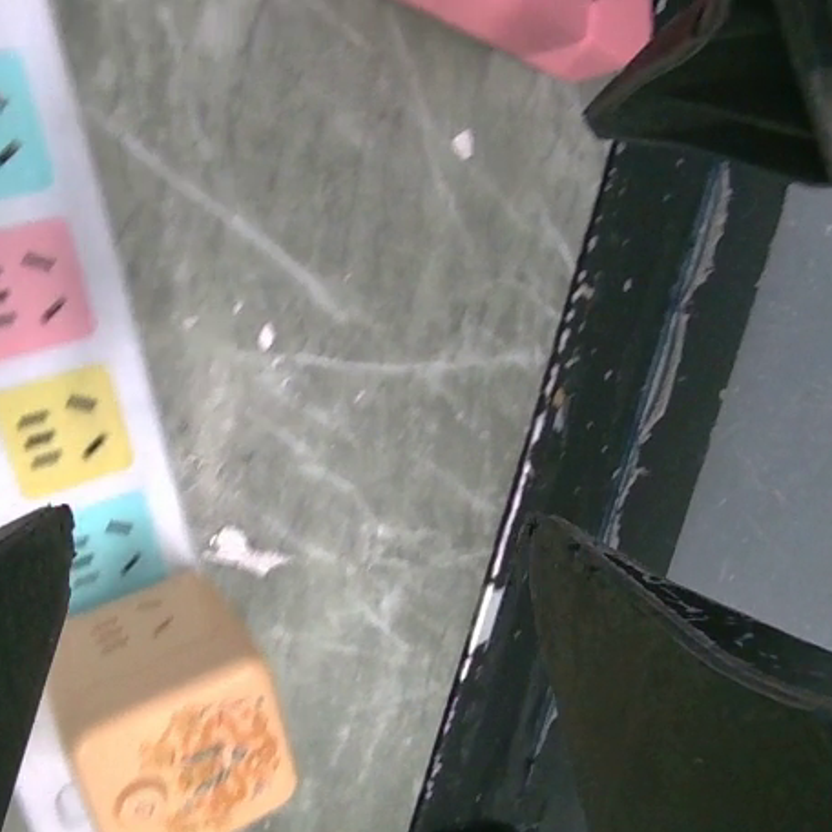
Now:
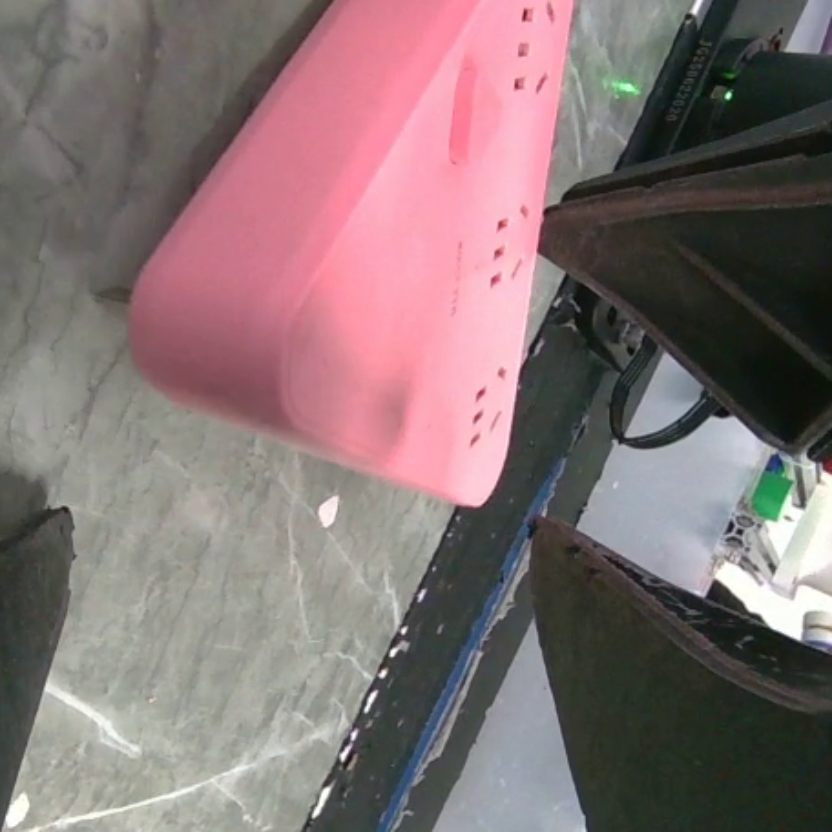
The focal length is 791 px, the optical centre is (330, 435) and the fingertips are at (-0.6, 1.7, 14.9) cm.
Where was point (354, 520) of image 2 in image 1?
[493, 156]
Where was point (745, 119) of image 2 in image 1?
out of view
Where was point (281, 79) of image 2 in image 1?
out of view
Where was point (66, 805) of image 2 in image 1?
[300, 345]
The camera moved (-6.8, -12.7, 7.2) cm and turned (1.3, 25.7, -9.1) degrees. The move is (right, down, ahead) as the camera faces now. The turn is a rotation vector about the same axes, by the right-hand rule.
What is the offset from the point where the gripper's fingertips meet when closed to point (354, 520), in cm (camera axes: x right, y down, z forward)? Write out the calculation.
Match in image 1: (493, 156)
Lens distortion: small
Corrected for the turn = (493, 156) rotated by (-1.3, -25.7, 9.1) degrees = (175, 177)
Disparity in y = 177 - 520 = -343 px
Pixels from centre = 177 - 435 = -258 px
Depth = (focal length * move down - pixels from centre * move ahead) / disparity = (791 * (-12.7) - (-258) * 7.2) / (-343) = (-10045.7 - (-1857.6)) / (-343) = -8188.1 / (-343) = 23.9 cm
Right of the camera = (x - centre x) * depth / focal length = (354 - 330) * 23.9 / 791 = 0.7 cm
Down from the camera = (y - centre y) * depth / focal length = (520 - 435) * 23.9 / 791 = 2.6 cm
From the fingertips = (right, down, depth) - fingertips = (0.7, 2.6, 23.9) - (-0.6, 1.7, 14.9) = (1.3, 0.9, 9.0) cm
Would the fingertips close on that exact spot? no
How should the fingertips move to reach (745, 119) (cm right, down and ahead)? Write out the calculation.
Match in image 1: out of view, so can't triangulate
Depth by eye ~ 29.1 cm
Right of the camera ~ 15.5 cm
Down from the camera ~ -11.8 cm
From the fingertips = (right, down, depth) - fingertips = (15.5, -11.8, 29.1) - (-0.6, 1.7, 14.9) = (16.1, -13.5, 14.2) cm
Would the fingertips close on that exact spot? no
